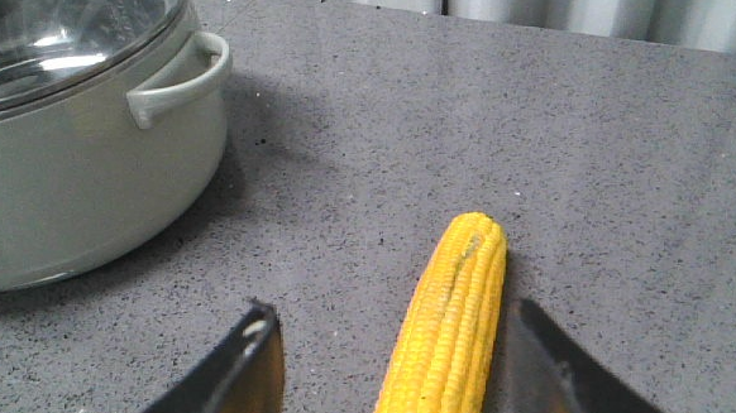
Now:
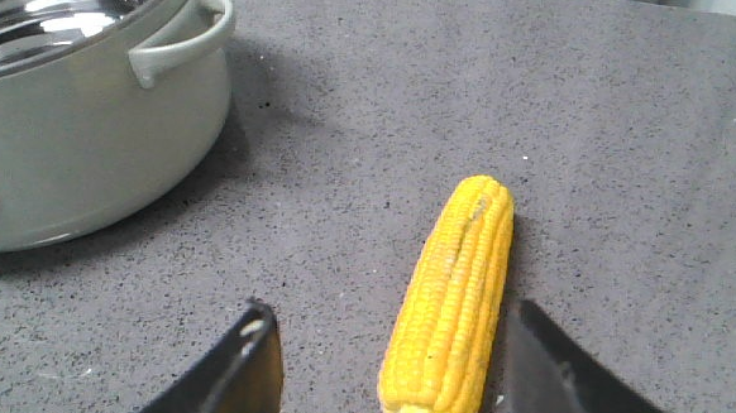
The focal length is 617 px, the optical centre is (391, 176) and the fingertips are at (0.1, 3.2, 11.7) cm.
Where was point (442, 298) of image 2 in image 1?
[435, 337]
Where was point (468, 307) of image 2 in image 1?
[461, 346]
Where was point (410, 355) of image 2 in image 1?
[403, 396]
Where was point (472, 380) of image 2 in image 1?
out of view
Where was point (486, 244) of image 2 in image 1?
[479, 282]
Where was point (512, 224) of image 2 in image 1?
[505, 261]
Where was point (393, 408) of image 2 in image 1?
out of view
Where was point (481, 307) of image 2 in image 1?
[474, 346]
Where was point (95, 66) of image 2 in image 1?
[94, 107]
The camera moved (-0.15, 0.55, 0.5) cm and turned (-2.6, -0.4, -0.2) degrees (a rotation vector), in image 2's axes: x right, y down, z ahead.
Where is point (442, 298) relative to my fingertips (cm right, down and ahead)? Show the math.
In image 1: (435, 337)
Lens distortion: small, but the shift is too small to rely on once the turn is undone
Estimated depth ≈ 29.9 cm
Right of the camera = (x - centre x) × depth / focal length = (442 - 391) × 29.9 / 617 = 2.5 cm
Down from the camera = (y - centre y) × depth / focal length = (298 - 176) × 29.9 / 617 = 5.9 cm
From the fingertips = (right, down, depth) - fingertips = (2.5, 5.9, 29.9) - (0.1, 3.2, 11.7) = (2.4, 2.7, 18.2) cm
If I closed now, would that point be between the fingertips? no
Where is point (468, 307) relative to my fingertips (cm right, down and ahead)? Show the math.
In image 1: (461, 346)
Lens distortion: small, but the shift is too small to rely on once the turn is undone
Estimated depth ≈ 29.7 cm
Right of the camera = (x - centre x) × depth / focal length = (468 - 391) × 29.7 / 617 = 3.7 cm
Down from the camera = (y - centre y) × depth / focal length = (307 - 176) × 29.7 / 617 = 6.3 cm
From the fingertips = (right, down, depth) - fingertips = (3.7, 6.3, 29.7) - (0.1, 3.2, 11.7) = (3.6, 3.1, 18.0) cm
If I closed now, would that point be between the fingertips? no
